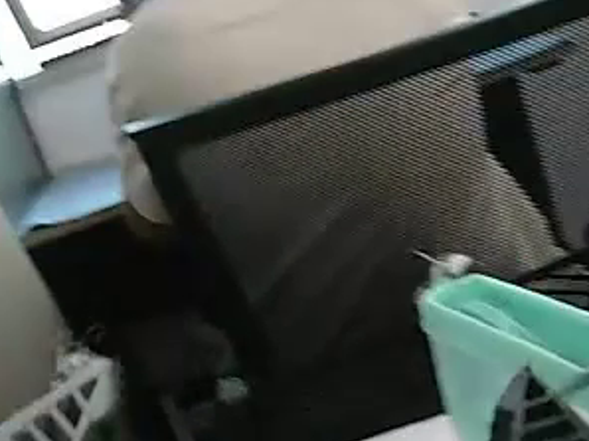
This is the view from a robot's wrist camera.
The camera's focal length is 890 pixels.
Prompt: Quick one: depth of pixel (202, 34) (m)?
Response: 0.934 metres

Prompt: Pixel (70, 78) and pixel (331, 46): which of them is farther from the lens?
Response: pixel (70, 78)

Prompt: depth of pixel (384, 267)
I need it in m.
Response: 0.930 metres

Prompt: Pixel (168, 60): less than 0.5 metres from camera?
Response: no

